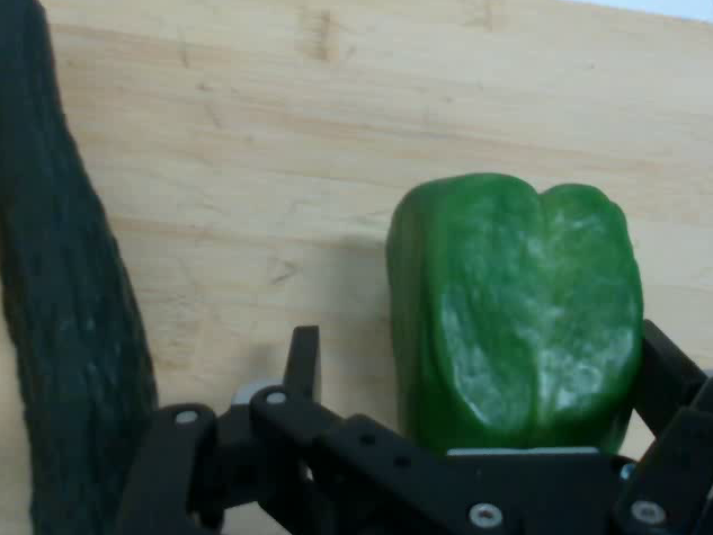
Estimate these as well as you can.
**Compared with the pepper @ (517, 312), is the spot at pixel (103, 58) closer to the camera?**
No

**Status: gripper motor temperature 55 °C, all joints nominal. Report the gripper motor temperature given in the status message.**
The gripper motor temperature is 55 °C.

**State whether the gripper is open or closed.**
The gripper is open, with its fingers spread apart.

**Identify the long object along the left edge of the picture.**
It is a dark green cucumber.

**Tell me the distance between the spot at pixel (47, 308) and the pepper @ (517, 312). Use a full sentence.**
distance from the spot at pixel (47, 308) to the pepper @ (517, 312) is roughly 12.3 centimetres

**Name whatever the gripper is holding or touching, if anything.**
a green bell pepper

